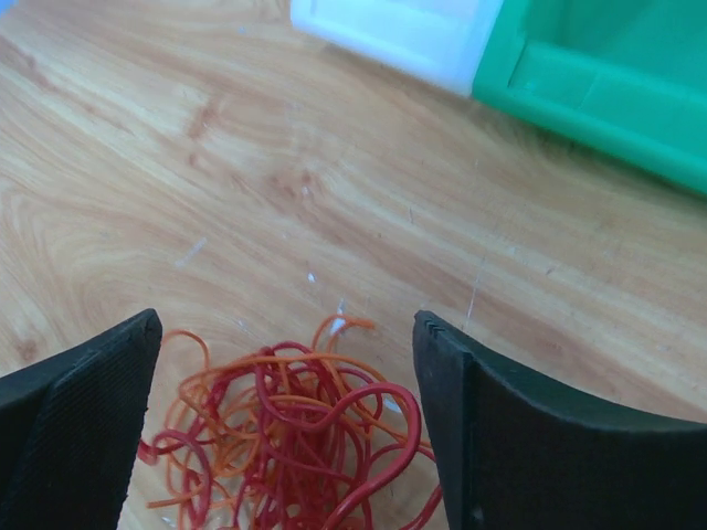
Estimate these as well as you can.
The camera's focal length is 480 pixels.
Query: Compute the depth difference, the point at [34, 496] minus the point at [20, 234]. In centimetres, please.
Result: -20.9
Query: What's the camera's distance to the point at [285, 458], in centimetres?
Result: 17.1
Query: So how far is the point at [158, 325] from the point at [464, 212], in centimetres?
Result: 14.4
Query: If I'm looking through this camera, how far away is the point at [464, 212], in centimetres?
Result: 22.4
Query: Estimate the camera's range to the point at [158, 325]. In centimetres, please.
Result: 14.5
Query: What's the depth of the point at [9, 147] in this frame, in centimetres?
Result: 32.8
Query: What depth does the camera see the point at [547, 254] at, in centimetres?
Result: 20.7
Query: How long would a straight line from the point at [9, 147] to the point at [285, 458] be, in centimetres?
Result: 32.2
